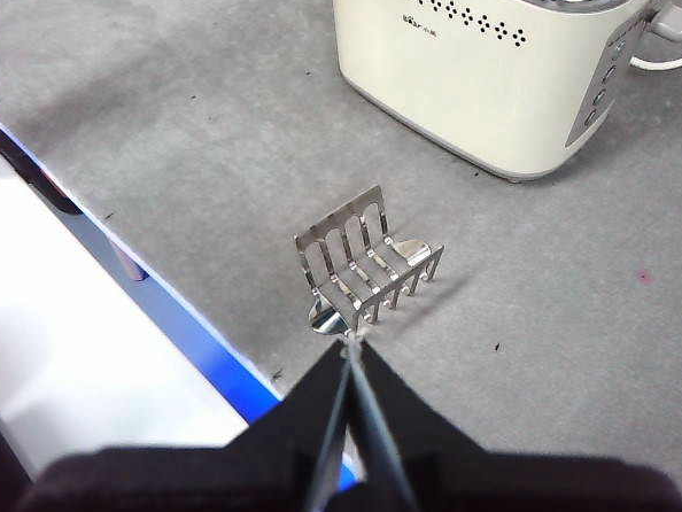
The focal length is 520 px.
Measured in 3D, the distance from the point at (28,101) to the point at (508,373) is 542 millimeters.
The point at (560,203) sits 441 millimeters from the camera.
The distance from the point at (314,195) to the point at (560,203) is 215 millimeters.
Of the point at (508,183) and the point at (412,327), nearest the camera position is the point at (412,327).
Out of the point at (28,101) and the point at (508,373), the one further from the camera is the point at (28,101).
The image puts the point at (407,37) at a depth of 406 millimeters.
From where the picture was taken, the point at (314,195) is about 465 millimeters away.
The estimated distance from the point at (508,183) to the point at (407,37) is 153 millimeters.
